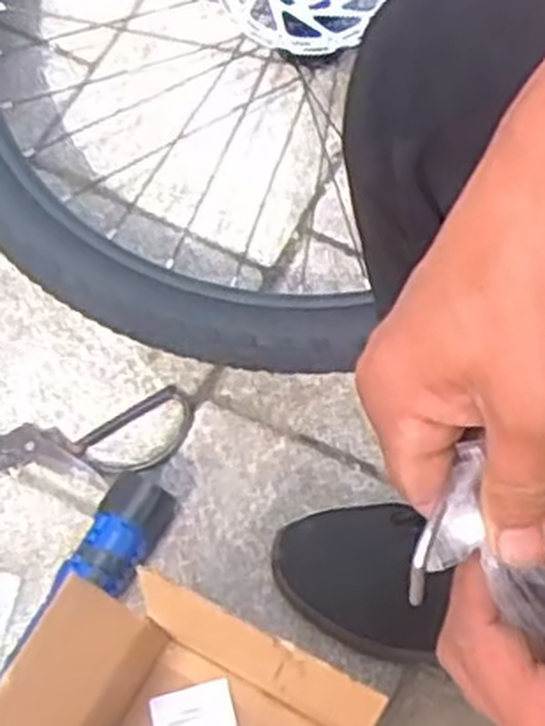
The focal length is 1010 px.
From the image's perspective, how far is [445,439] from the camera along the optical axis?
0.35 metres

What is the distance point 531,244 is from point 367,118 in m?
0.15

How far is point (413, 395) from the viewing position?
33.9cm

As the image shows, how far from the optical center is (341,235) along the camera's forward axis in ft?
2.94

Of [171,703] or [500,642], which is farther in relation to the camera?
[171,703]

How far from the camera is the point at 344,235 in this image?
0.90 metres

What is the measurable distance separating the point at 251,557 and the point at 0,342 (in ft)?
0.92

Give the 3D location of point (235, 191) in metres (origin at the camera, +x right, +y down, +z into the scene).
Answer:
(-0.032, -0.153, 0.921)

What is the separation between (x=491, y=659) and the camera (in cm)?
36.8

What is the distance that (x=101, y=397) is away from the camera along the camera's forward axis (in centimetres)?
84.9

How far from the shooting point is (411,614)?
0.72 meters

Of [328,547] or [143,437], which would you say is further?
[143,437]

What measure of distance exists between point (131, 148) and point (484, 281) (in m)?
0.66

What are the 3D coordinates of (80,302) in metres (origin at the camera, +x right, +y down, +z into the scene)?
(-0.148, -0.046, 0.800)

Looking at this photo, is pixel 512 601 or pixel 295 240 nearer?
pixel 512 601

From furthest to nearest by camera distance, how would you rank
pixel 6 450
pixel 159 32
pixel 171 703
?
pixel 159 32 → pixel 6 450 → pixel 171 703

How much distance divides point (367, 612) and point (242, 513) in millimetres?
136

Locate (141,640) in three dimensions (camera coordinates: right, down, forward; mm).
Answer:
(-89, 190, 682)

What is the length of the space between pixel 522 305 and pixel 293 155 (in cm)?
61.5

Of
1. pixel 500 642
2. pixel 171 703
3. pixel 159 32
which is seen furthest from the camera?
pixel 159 32

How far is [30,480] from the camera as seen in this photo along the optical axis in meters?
0.82

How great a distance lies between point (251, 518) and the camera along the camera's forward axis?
803mm

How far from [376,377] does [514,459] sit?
0.06 meters
